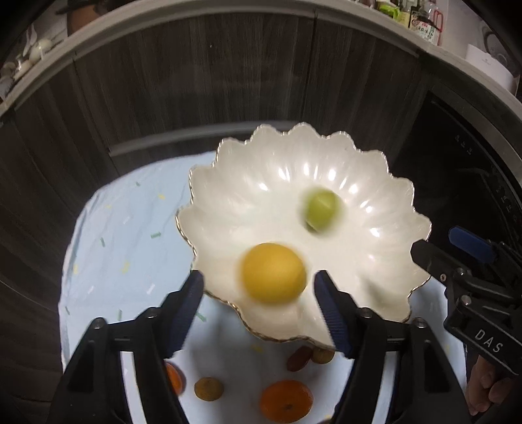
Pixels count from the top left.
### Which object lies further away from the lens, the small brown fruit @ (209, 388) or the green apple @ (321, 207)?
the green apple

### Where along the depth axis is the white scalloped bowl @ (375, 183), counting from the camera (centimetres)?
approximately 24.5 centimetres

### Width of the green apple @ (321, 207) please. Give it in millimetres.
approximately 39 millimetres

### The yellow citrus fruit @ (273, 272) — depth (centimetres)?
approximately 15.7 centimetres

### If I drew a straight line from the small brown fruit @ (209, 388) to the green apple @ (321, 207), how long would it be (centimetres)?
approximately 21.6 centimetres

